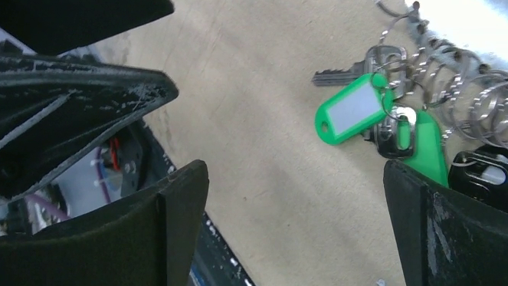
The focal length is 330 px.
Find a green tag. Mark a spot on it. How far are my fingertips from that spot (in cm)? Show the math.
Where the fingertips would meet: pixel (296, 166), depth ≈ 15.0 cm
Green tag: pixel (351, 112), depth ≈ 15.6 cm
Forward = object depth - fingertip depth = 15.6 - 15.0 = 0.6 cm
Right of the fingertips ≈ 2.6 cm
Down from the fingertips ≈ -2.5 cm
Total distance = √(forward² + right² + down²) = √(0.6² + 2.6² + (-2.5)²) = 3.7 cm
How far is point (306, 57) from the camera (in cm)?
17.8
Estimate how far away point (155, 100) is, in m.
0.130
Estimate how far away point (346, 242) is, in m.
0.177
